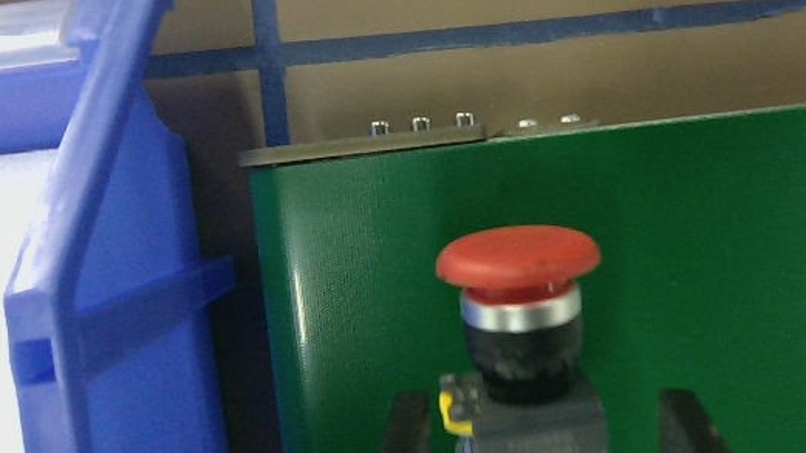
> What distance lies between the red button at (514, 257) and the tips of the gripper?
0.042 metres
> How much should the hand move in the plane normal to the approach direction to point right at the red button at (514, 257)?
0.005 metres to the left, 0.034 metres up
